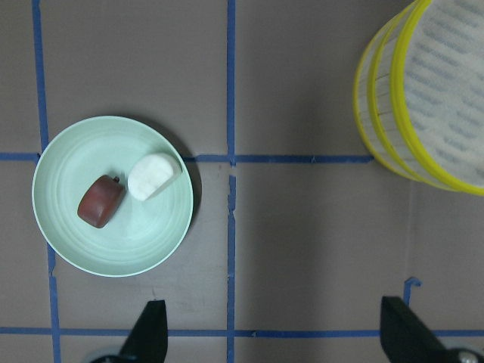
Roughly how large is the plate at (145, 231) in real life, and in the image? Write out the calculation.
Real span ≈ 20.2 cm
Opposite edges: (112, 116), (112, 276)
Apparent span = 276 - 116 = 160 px
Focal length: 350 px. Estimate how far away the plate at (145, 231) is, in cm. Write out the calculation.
Depth = focal length · real span / apparent span = 350 · 20.2 / 160 = 44.2 cm
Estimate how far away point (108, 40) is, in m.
0.436
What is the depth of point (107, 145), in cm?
44.7
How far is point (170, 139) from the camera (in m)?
0.455
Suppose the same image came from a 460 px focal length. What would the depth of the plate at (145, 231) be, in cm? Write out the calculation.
Depth = focal length · real span / apparent span = 460 · 20.2 / 160 = 58.1 cm
